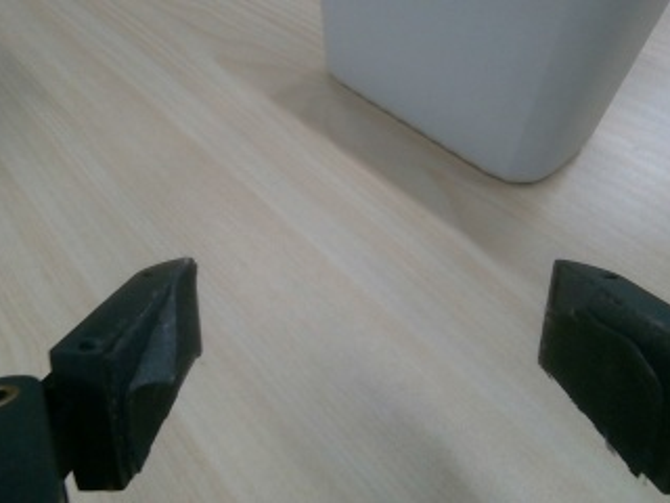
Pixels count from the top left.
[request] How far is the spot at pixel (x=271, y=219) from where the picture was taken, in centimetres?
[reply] 20.3cm
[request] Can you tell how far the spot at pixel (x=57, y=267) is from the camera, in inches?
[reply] 7.5in
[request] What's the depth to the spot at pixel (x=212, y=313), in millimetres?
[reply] 178mm
